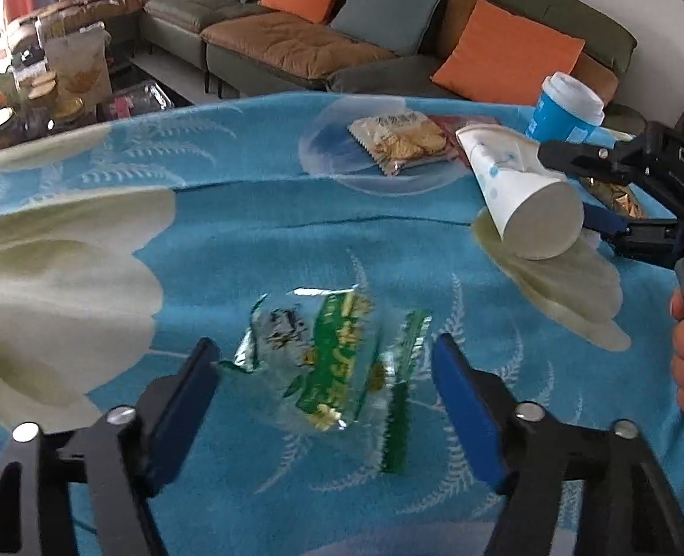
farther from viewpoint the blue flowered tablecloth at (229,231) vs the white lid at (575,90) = The white lid.
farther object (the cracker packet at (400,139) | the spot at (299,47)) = The spot at (299,47).
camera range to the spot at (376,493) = 117 mm.
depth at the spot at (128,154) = 183 mm.
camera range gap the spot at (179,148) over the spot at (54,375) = 84 mm.
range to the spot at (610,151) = 128 mm.
